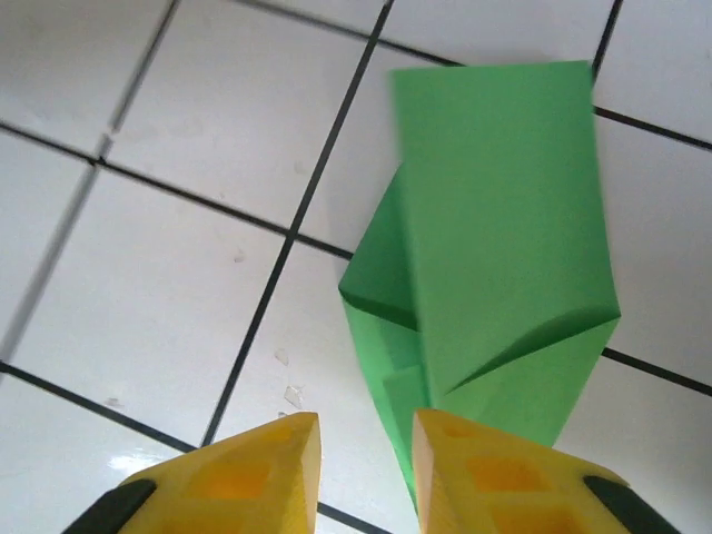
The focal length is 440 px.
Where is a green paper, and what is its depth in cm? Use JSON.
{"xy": [501, 245], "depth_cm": 17.2}
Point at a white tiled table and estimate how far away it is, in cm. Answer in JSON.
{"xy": [167, 279], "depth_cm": 19.3}
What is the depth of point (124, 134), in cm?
20.5
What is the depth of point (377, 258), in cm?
18.9
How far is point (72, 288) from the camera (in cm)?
19.5
